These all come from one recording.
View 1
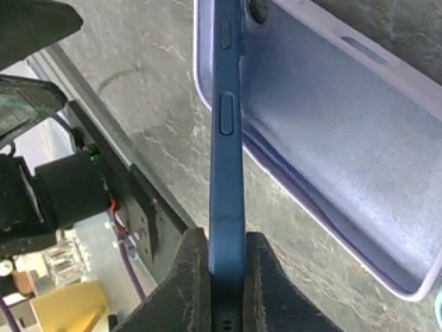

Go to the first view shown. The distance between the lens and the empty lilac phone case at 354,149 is 20 centimeters.
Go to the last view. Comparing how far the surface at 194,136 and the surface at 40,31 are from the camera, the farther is the surface at 194,136.
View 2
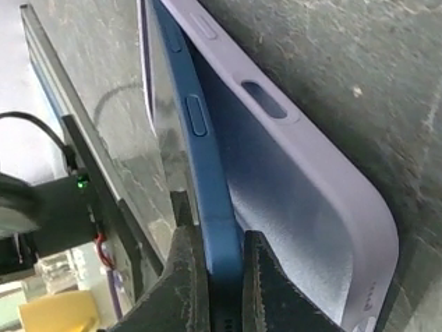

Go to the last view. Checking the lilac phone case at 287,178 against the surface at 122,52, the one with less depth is the lilac phone case at 287,178.
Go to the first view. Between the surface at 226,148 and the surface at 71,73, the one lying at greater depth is the surface at 71,73.
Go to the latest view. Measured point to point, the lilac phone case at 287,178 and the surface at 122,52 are 19 centimeters apart.
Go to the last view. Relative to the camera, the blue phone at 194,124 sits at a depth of 14 centimeters.
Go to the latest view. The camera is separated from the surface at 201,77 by 18 centimeters.
